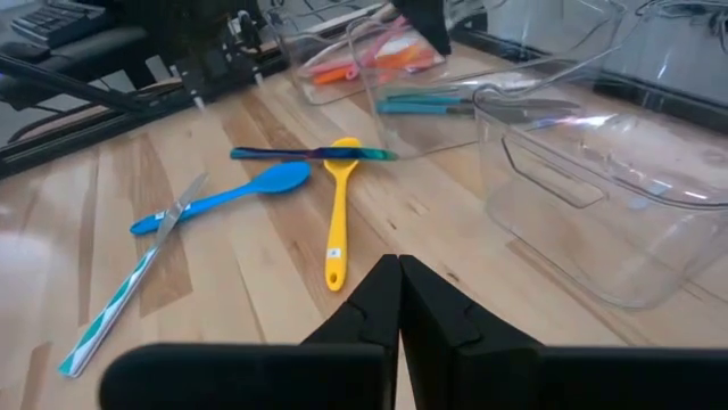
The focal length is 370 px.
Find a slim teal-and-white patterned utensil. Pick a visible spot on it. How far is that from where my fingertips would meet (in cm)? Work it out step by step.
Where the fingertips would meet: pixel (400, 269), depth ≈ 10.9 cm
Slim teal-and-white patterned utensil: pixel (74, 363), depth ≈ 28.4 cm
Ahead = object depth - fingertip depth = 28.4 - 10.9 = 17.5 cm
Right of the fingertips ≈ -23.4 cm
Down from the fingertips ≈ 10.3 cm
Distance = sqrt(ahead^2 + right^2 + down^2) = sqrt(17.5^2 + (-23.4)^2 + 10.3^2) = 31.0 cm
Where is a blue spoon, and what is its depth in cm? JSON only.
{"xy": [281, 178], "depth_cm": 40.4}
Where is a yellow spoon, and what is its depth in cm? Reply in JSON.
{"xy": [339, 166], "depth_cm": 40.0}
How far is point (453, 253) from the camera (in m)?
0.306
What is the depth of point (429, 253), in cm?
31.0
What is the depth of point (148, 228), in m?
0.388
